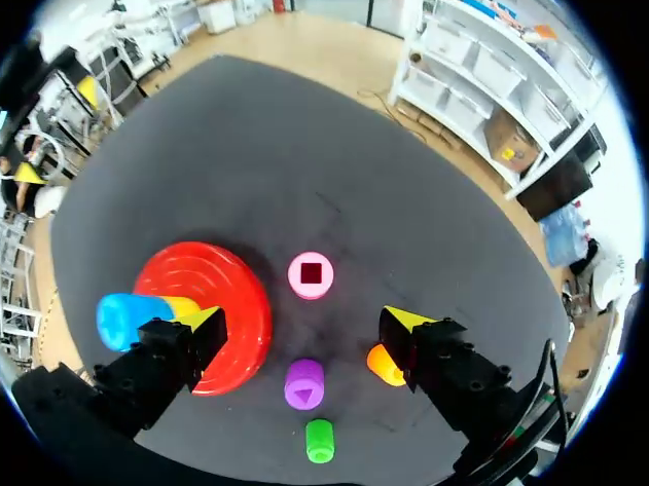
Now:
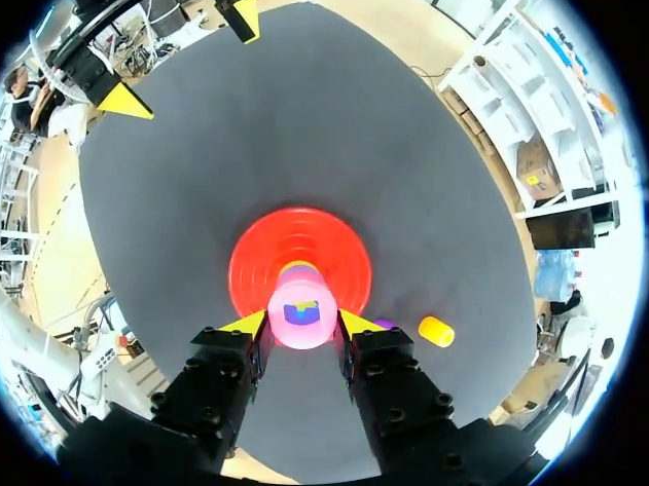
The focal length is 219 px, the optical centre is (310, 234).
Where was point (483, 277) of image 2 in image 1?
[456, 270]
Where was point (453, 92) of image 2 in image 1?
[403, 101]
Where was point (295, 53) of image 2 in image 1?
[191, 105]
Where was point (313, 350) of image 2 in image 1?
[229, 399]
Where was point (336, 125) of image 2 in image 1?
[218, 156]
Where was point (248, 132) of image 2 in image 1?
[149, 187]
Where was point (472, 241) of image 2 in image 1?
[419, 229]
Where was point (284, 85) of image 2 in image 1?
[178, 136]
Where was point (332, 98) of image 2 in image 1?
[216, 132]
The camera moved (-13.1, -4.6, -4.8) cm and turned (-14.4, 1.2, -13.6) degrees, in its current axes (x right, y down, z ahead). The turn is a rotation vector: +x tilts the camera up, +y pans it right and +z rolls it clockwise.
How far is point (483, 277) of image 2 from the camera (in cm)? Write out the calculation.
Same point in image 1: (456, 270)
Lens distortion: too large to triangulate
Estimated depth ≈ 27.7 cm
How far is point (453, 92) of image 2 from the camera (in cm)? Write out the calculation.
Same point in image 1: (403, 101)
Lens distortion: too large to triangulate
Estimated depth ≈ 101.6 cm
